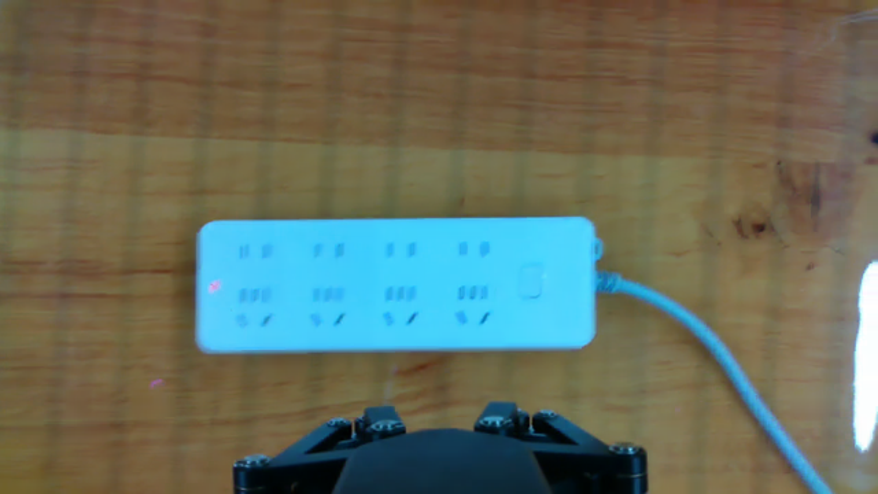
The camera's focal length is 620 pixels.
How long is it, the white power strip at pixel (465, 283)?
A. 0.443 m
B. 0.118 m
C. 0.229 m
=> C.
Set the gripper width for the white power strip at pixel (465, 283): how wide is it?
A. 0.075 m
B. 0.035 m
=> A.
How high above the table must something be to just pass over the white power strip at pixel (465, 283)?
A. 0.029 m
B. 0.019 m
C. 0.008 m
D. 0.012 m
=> A.
